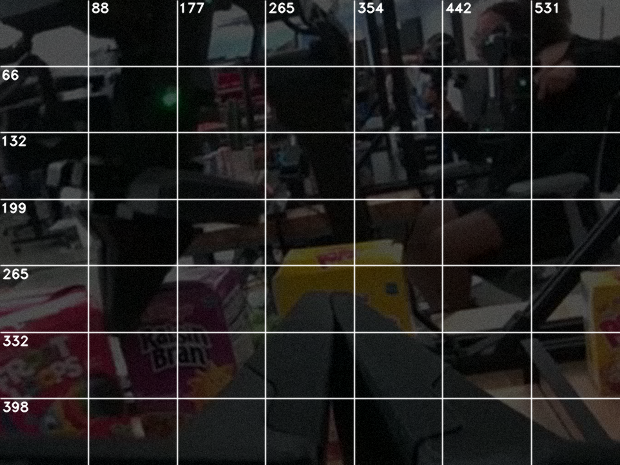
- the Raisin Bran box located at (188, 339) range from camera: 0.352 m
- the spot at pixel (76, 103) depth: 0.291 m
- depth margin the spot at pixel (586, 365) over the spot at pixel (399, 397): 0.627 m
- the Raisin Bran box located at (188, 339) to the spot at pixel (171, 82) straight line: 0.149 m
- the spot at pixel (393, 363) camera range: 0.077 m
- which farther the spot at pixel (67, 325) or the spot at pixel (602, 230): The spot at pixel (602, 230)
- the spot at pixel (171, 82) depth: 0.312 m
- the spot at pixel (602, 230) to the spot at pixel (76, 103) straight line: 0.586 m
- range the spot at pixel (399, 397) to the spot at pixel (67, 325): 0.317 m
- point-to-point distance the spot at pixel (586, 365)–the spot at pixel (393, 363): 0.701 m
